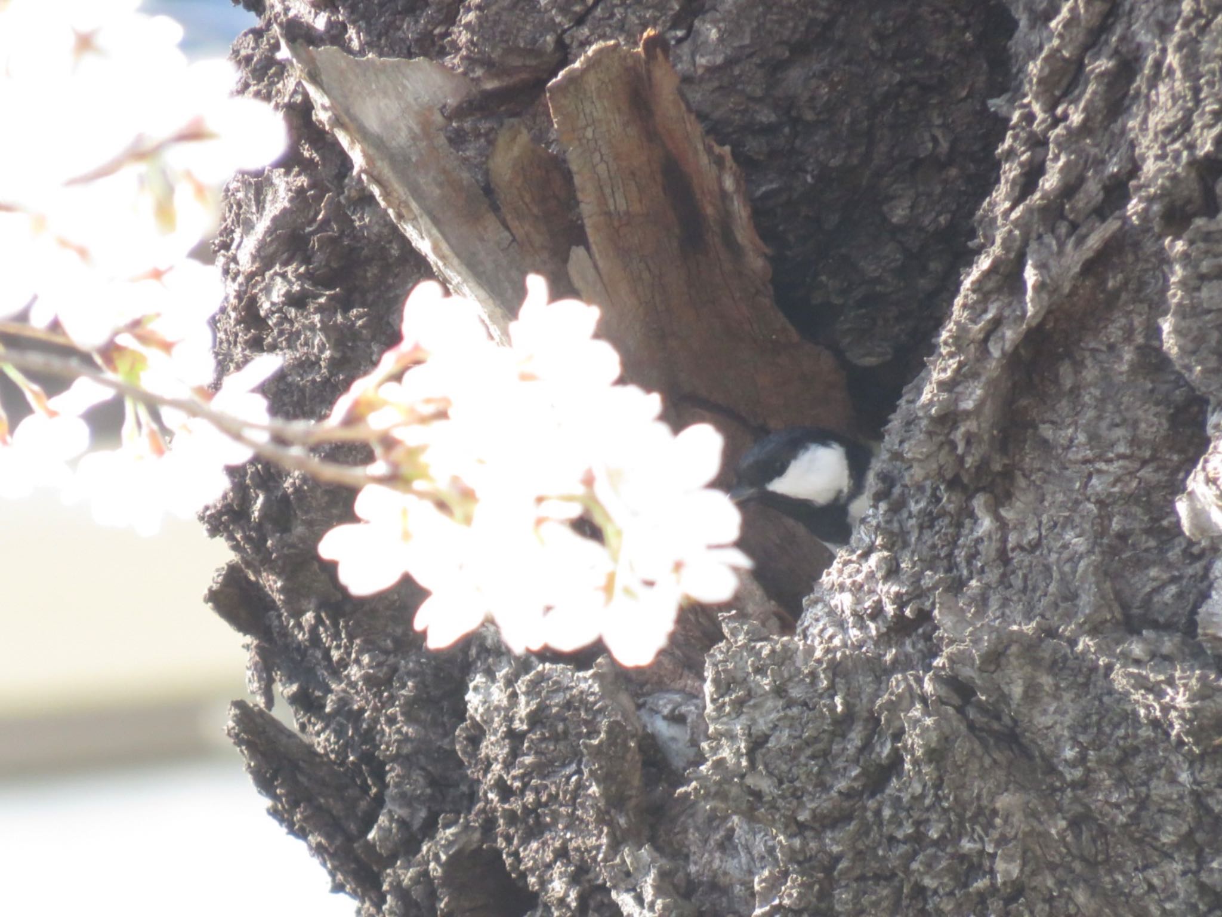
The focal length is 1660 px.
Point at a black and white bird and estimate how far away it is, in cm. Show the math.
Location: (808, 479)
Edge pixels: (741, 459), (864, 498)
Span in pixels = √((864 − 741)² + (498 − 459)²) = 129 px
Real span ≈ 3.3 cm
Depth = focal length × real span ÷ span in pixels = 1660 × 3.3 ÷ 129 = 42.5 cm
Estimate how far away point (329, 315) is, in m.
0.36
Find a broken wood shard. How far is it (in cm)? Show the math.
Location: (679, 247)
Edge pixels: (584, 57), (775, 427)
Span in pixels = √((775 − 584)² + (427 − 57)²) = 416 px
Real span ≈ 8.8 cm
Depth = focal length × real span ÷ span in pixels = 1660 × 8.8 ÷ 416 = 35.1 cm
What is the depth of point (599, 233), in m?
0.34
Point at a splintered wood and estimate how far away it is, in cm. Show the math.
Location: (604, 243)
Edge pixels: (286, 43), (848, 424)
Span in pixels = √((848 − 286)² + (424 − 43)²) = 679 px
Real span ≈ 14.2 cm
Depth = focal length × real span ÷ span in pixels = 1660 × 14.2 ÷ 679 = 34.7 cm
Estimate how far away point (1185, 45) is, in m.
0.27
